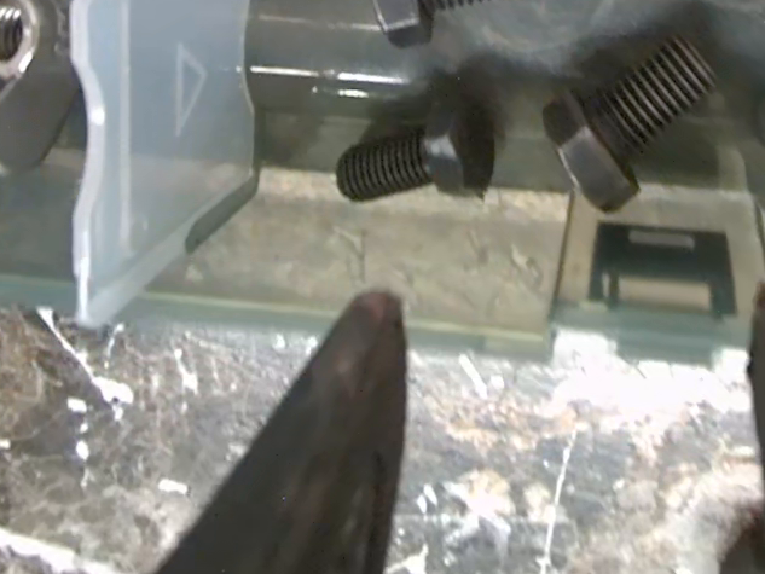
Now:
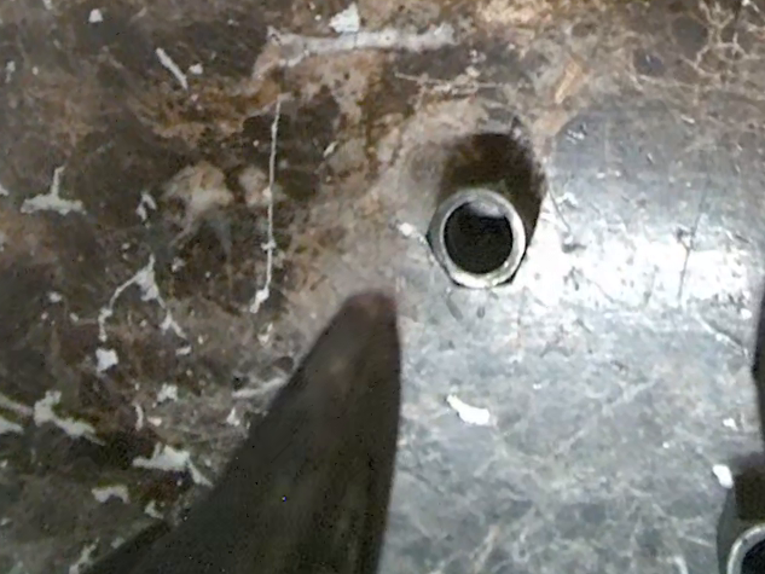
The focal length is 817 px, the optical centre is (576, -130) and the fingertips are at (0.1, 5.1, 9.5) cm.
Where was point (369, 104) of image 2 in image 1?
[666, 450]
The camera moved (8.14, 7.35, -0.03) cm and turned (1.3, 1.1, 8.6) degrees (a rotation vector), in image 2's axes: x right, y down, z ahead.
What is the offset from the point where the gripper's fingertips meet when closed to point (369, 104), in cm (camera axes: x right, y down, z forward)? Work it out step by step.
Match in image 1: (666, 450)
Lens distortion: small
With the camera's turn undone = (666, 450) rotated by (-1.3, -1.1, -8.6) degrees = (740, 457)
Parallax in x = 740 - 369 = 371 px
Pixels from centre = 740 - 576 = 164 px
Depth = (focal length * move right - pixels from centre * move ahead) / parallax = (817 * 8.14 - 164 * (-0.03)) / 371 = (6650.38 - (-4.92)) / 371 = 6655.3 / 371 = 17.9 cm
Right of the camera ~ -4.6 cm
Down from the camera ~ 4.8 cm
From the fingertips = (right, down, depth) - fingertips = (-4.6, 4.8, 17.9) - (0.1, 5.1, 9.5) = (-4.7, -0.3, 8.4) cm
If I closed now, would that point be between the fingertips? no
